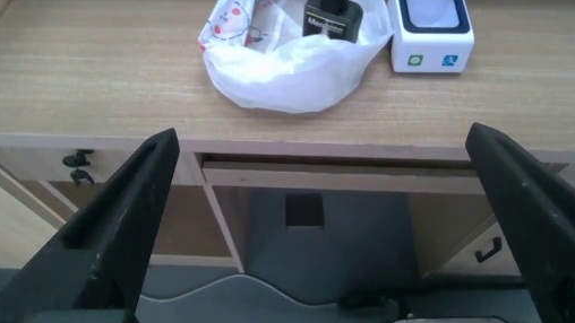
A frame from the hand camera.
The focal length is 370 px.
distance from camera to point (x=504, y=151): 11 centimeters.
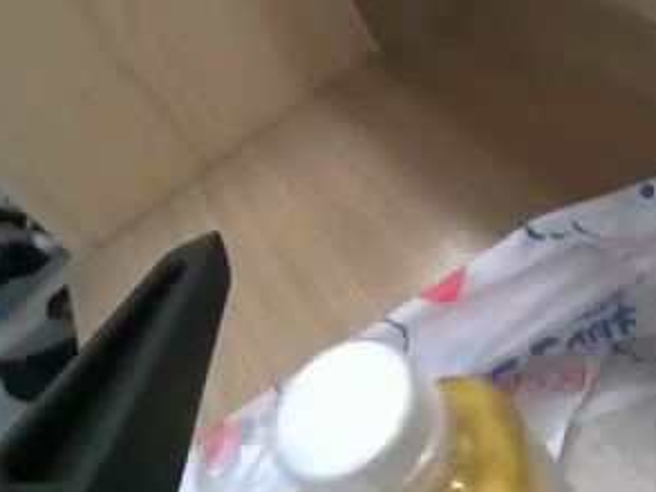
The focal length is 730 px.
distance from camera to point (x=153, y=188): 67 centimeters.
